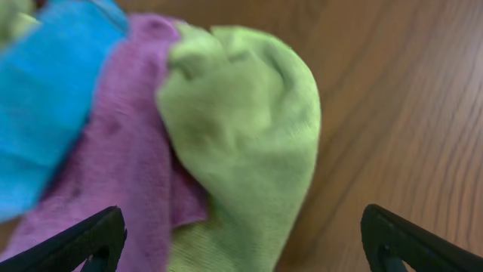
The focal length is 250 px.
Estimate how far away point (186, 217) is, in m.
0.158
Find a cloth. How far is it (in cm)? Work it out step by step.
Location: (238, 106)
Edge pixels: (174, 148), (317, 148)
Size in pixels = 317 - 174 = 143 px
True size ≈ 9.7 cm
Depth = focal length × true size / size in pixels = 250 × 9.7 / 143 = 17.0 cm
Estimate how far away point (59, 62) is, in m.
0.195
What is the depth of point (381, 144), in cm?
17.9
